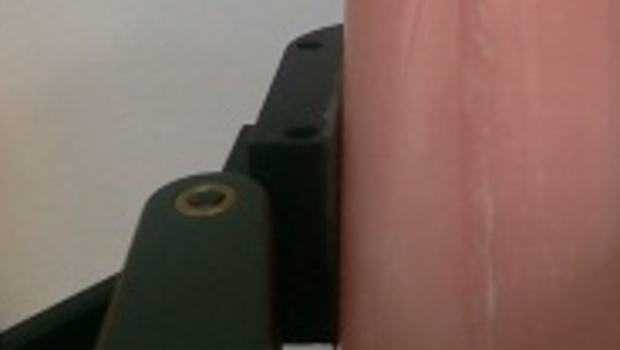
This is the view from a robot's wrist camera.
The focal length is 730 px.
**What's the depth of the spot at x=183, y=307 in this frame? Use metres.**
0.066 metres

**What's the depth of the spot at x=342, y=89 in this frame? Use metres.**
0.094 metres

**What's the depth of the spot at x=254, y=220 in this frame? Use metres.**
0.076 metres

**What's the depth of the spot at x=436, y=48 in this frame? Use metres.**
0.076 metres

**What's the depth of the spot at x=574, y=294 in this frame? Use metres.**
0.070 metres

